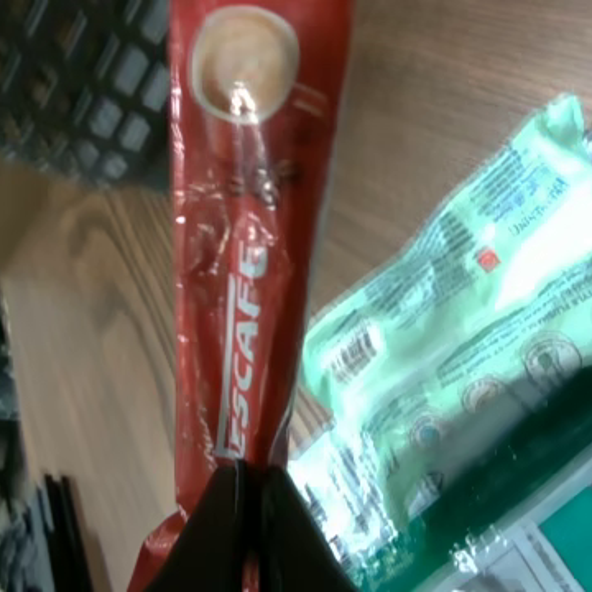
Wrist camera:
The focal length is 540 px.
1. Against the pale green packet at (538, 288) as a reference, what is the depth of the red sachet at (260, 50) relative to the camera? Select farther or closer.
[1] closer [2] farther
1
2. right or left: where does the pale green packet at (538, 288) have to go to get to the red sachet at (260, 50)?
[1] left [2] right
1
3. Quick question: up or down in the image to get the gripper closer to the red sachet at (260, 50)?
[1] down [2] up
2
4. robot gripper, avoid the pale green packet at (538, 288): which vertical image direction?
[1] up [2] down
2
